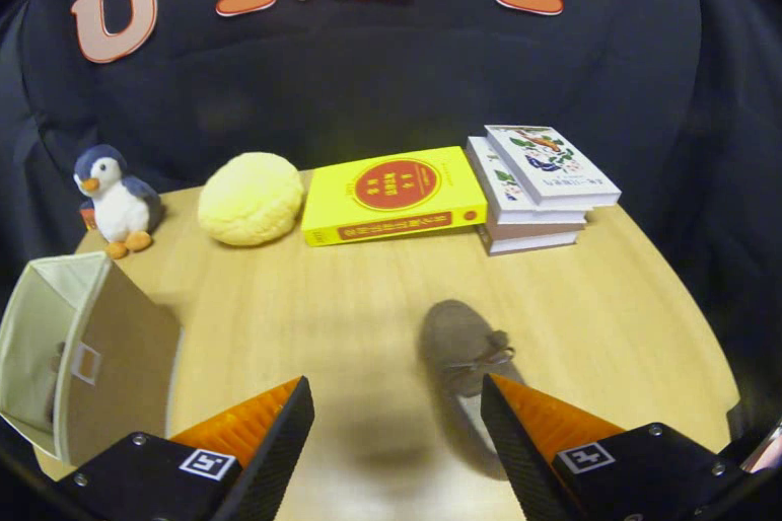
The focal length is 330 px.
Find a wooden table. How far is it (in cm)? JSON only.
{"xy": [620, 316], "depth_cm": 37.1}
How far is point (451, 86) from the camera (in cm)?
57.9
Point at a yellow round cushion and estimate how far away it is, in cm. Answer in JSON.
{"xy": [251, 198], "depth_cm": 41.8}
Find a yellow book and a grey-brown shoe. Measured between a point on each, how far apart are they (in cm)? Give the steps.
Yellow book: pixel (392, 195), depth ≈ 48.2 cm
Grey-brown shoe: pixel (463, 357), depth ≈ 27.8 cm
Gap in the image plane ≈ 21.2 cm
Depth gap = 48.2 - 27.8 = 20.4 cm
Total distance = √(gap in the image plane² + depth gap²) = √(21.2² + 20.4²) = 29.4 cm
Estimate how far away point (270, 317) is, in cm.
39.0
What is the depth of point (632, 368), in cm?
30.8
